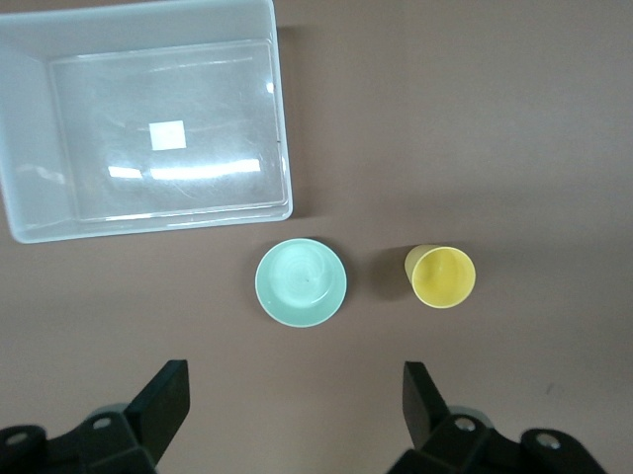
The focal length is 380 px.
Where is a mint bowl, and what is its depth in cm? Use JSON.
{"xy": [300, 282], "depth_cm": 54.2}
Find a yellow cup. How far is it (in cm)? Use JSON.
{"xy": [441, 276], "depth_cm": 52.9}
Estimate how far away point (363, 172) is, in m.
0.52
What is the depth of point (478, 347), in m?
0.56
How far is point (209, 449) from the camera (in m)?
0.58
